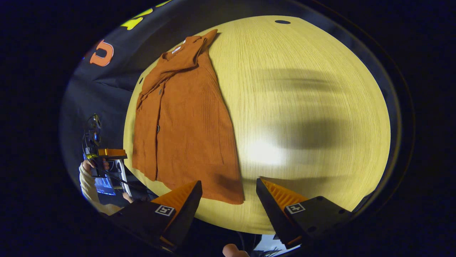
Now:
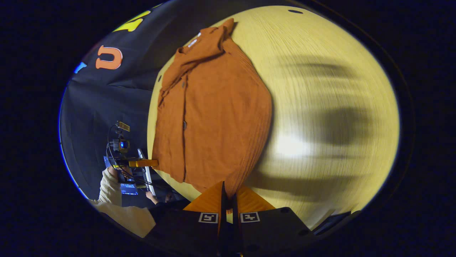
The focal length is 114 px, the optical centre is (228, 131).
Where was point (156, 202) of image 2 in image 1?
[131, 202]
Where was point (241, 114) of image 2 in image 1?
[202, 123]
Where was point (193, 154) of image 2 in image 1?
[164, 155]
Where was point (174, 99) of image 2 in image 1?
[151, 103]
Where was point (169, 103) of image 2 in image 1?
[146, 107]
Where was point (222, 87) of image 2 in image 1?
[191, 99]
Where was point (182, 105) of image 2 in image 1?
[157, 110]
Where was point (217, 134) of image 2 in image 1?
[183, 138]
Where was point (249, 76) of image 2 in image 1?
[212, 91]
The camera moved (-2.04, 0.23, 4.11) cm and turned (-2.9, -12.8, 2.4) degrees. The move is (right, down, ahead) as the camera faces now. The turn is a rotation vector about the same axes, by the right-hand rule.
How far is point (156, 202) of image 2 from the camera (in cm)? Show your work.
Match in image 1: (131, 202)
Lens distortion: too large to triangulate
Depth by eye: about 65.2 cm
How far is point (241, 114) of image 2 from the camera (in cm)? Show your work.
Match in image 1: (202, 123)
Lens distortion: small
Corrected for the turn = (202, 123) rotated by (2.9, 12.8, -2.4) degrees = (227, 118)
Parallax in x = 227 - 241 = -14 px
Pixels from centre = 227 - 228 = -1 px
Depth = (focal length * move right - pixels from centre * move ahead) / parallax = (114 * (-2.04) - (-1) * 4.11) / (-14) = (-232.56 - (-4.11)) / (-14) = -228.45 / (-14) = 16.3 cm
